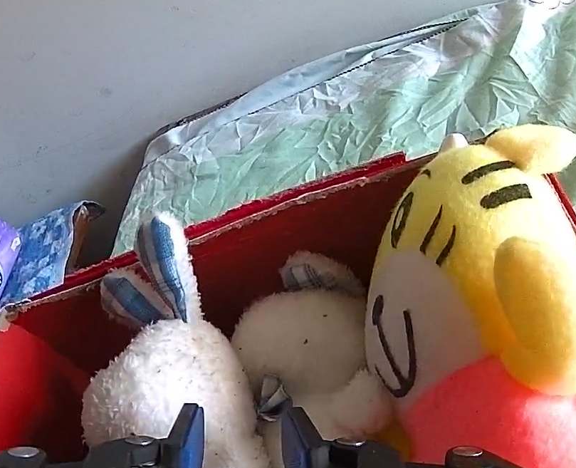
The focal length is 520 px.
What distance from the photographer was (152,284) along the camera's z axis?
0.237m

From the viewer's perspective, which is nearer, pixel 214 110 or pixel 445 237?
pixel 445 237

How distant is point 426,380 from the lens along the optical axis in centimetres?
16.0

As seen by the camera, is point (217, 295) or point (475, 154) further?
point (217, 295)

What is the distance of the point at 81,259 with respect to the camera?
2.162 ft

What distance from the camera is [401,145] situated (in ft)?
1.387

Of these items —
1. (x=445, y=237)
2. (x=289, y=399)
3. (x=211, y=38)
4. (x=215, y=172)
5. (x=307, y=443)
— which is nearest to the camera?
(x=307, y=443)

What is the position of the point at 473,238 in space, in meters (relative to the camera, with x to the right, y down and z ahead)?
(0.054, 0.001, 0.149)

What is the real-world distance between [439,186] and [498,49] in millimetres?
358

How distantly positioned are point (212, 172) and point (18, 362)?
0.286m

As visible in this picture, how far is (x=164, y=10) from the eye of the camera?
54.2cm

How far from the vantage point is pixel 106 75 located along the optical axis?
0.599 m

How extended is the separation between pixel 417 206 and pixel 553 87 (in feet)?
1.018

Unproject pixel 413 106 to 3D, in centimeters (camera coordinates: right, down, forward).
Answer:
(11.2, -11.4, 45.6)

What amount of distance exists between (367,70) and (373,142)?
122 millimetres

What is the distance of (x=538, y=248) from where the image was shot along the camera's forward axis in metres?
0.127

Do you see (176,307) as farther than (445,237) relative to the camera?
Yes

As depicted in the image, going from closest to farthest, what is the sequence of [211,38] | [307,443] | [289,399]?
[307,443], [289,399], [211,38]

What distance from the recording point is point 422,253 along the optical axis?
0.164 m

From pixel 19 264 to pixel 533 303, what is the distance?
61.5 centimetres

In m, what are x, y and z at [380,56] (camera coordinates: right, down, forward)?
(0.097, -0.185, 0.527)

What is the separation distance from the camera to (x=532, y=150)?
0.525 ft

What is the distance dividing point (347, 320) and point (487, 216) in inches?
3.47
